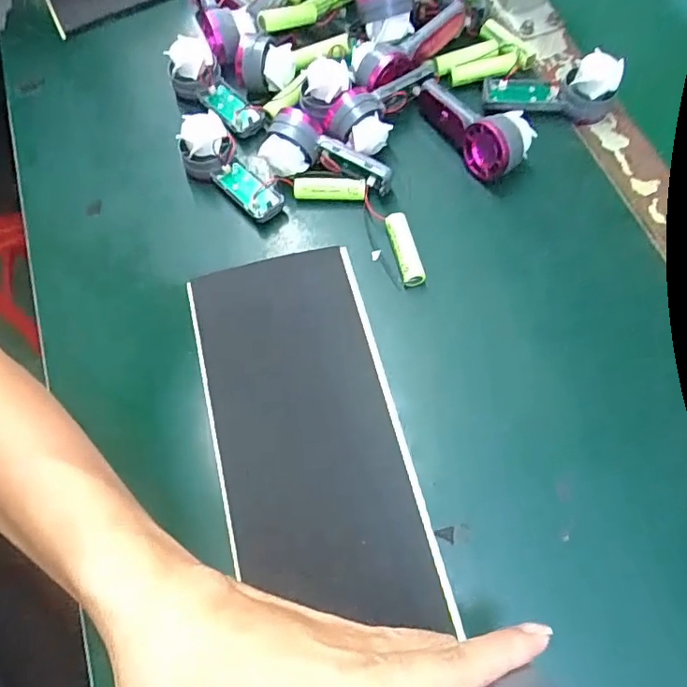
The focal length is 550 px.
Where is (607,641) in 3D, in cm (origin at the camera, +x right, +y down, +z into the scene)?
(13.2, 14.9, 27.4)

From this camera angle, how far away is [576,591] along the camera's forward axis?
0.930 feet

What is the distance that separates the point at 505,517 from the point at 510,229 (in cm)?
19.3

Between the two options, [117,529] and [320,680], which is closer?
[320,680]

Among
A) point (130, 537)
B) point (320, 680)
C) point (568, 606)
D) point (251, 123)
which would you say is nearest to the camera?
point (320, 680)

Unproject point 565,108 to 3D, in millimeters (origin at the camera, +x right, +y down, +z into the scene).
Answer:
(161, -171, 399)

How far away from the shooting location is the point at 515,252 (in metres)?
0.37

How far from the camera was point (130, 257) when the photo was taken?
1.265 ft

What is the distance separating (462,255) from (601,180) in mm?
114

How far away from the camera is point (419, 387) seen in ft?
1.11

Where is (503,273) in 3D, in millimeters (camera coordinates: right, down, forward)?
(107, -47, 368)

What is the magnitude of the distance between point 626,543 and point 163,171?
387mm

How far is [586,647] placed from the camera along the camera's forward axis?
27.4 cm

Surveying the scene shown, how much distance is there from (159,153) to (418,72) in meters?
0.20

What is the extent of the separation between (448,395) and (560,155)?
198 millimetres

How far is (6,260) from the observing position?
94.0 cm

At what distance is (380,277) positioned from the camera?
1.204ft

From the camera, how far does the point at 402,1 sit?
38.2cm

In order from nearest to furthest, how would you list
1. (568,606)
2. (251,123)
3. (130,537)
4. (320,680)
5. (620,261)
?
(320,680)
(130,537)
(568,606)
(620,261)
(251,123)

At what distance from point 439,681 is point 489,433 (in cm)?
15.2

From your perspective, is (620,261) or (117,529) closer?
(117,529)

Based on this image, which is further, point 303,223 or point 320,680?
point 303,223

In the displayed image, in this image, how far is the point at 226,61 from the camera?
0.43 m
